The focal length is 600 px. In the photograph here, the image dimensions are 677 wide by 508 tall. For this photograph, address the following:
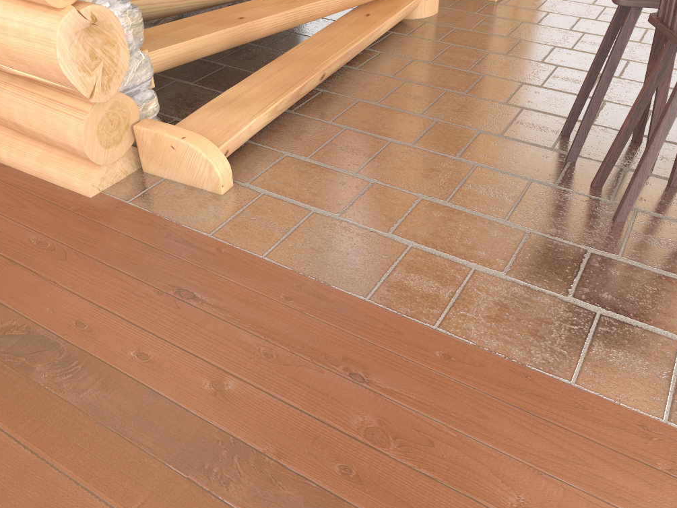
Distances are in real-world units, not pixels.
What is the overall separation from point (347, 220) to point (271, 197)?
42 cm

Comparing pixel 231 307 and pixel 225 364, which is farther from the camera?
pixel 231 307

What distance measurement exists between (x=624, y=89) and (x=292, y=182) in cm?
247

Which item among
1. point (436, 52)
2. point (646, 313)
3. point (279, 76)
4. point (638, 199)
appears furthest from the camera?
point (436, 52)

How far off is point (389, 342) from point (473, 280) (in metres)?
0.51

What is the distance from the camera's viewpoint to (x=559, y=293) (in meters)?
2.44

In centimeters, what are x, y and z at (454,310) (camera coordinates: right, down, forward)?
(46, 22, 236)

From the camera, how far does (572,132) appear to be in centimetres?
353

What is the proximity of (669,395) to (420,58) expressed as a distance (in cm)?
311

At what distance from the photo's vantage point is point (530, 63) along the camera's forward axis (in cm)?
436

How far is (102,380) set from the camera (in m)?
2.08

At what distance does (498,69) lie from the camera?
14.0ft

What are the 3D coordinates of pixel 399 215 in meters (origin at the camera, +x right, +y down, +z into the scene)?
(0.29, -0.19, 2.86)

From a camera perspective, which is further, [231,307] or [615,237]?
[615,237]

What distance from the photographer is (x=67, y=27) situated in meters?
2.46

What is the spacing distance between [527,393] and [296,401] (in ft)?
2.60

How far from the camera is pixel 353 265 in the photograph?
2.57 m

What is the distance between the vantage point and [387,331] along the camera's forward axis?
227cm

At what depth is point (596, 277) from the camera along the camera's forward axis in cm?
252

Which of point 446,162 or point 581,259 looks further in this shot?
point 446,162

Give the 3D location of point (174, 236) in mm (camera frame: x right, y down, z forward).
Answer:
(-749, -81, 2722)

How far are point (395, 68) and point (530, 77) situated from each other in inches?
36.9

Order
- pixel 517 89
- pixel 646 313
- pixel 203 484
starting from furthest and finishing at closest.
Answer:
pixel 517 89 > pixel 646 313 > pixel 203 484
